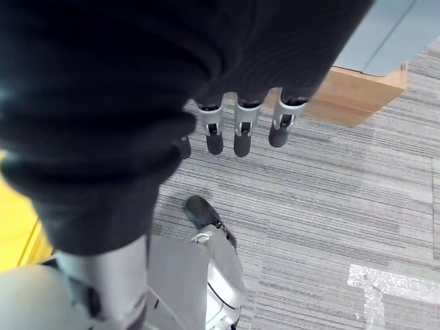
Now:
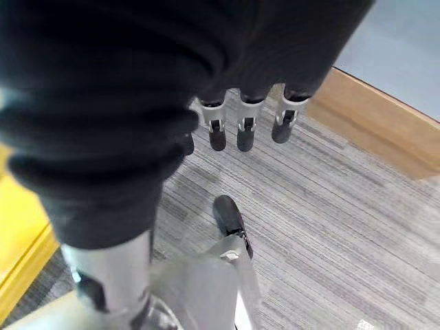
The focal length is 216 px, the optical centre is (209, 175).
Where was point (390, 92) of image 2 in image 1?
hidden
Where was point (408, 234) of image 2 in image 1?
[364, 175]
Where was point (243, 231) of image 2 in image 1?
[220, 222]
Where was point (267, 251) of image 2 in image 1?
[248, 233]
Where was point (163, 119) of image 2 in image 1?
on the gripper
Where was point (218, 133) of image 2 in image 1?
moved
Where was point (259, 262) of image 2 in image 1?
[245, 246]
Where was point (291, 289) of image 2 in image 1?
[281, 260]
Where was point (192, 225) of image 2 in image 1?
[172, 235]
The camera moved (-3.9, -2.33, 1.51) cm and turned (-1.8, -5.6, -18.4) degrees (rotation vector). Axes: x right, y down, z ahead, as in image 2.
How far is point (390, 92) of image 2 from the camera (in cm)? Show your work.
In image 1: hidden, so can't triangulate
Estimated depth ~ 44.3 cm
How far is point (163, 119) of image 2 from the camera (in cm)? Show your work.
In image 1: it moves with the camera, so can't triangulate
Estimated depth ~ 6.2 cm
